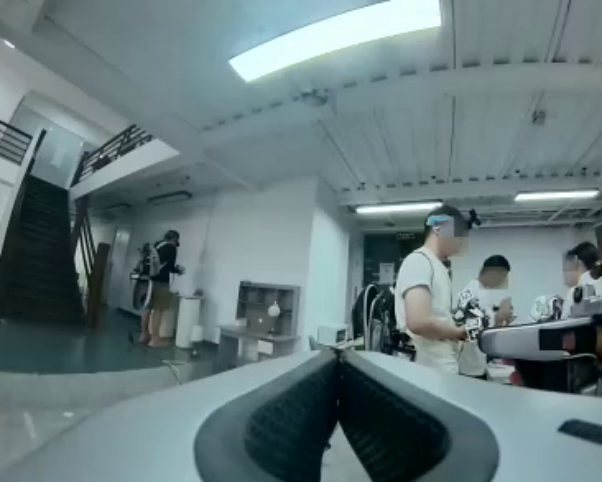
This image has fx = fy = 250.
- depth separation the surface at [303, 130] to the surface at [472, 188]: 2 feet
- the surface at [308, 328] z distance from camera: 11 feet
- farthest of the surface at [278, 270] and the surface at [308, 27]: the surface at [278, 270]
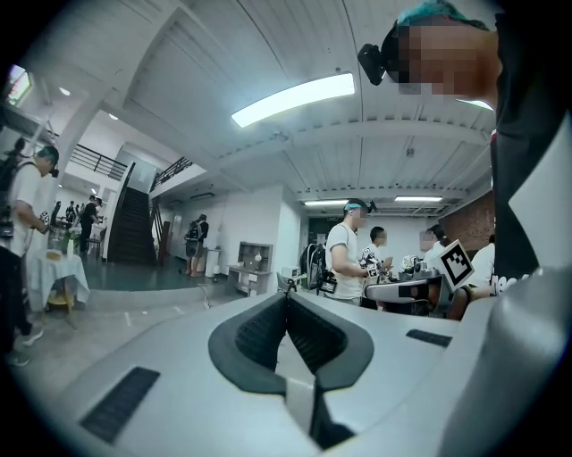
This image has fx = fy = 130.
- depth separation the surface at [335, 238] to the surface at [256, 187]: 10 feet
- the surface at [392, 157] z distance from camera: 7 feet
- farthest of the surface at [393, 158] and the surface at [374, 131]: the surface at [393, 158]
